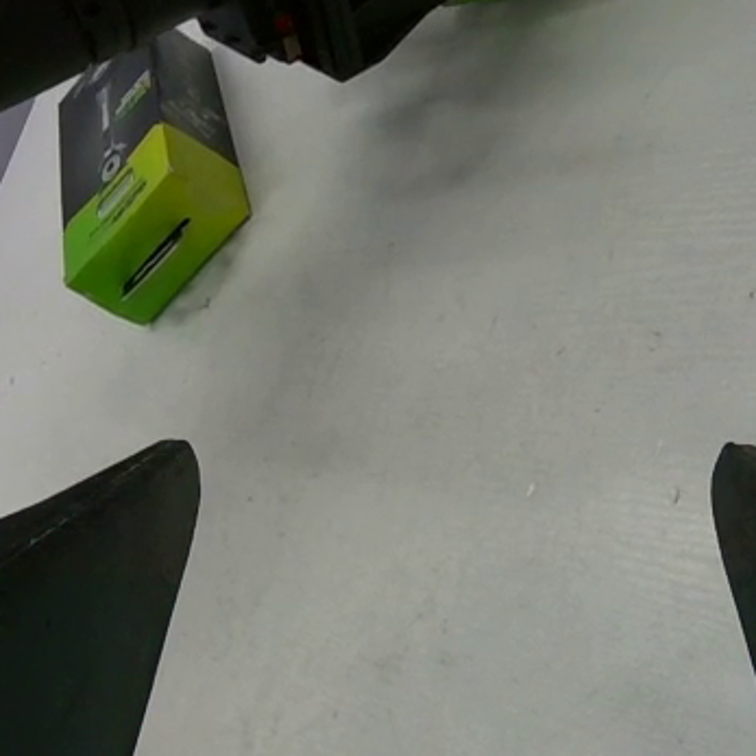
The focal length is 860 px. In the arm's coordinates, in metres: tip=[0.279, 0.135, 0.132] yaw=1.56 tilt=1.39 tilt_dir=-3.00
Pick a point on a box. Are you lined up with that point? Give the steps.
Box: pixel (151, 177)
Spot straight below the gripper: (742, 573)
Gap right in the picture ≈ -0.262 m
Gap up in the picture ≈ 0.227 m
Picture right, in the arm's axes = (cos(yaw), sin(yaw)) = (cos(1.56), sin(1.56)) = (0.011, 1.000)
Picture up, in the arm's axes = (-sin(yaw), cos(yaw)) = (-1.000, 0.011)
Move = gap right × picture right + gap up × picture up = -0.262 × (0.011, 1.000) + 0.227 × (-1.000, 0.011) = (-0.230, -0.260) m
New position = tip + move = (0.279, 0.135) + (-0.230, -0.260) = (0.049, -0.125) m
Length of the move = √((-0.230)² + (-0.260)²) = 0.347 m
Lined up (within 0.02 m)? 0.347 ≥ 0.02, so no
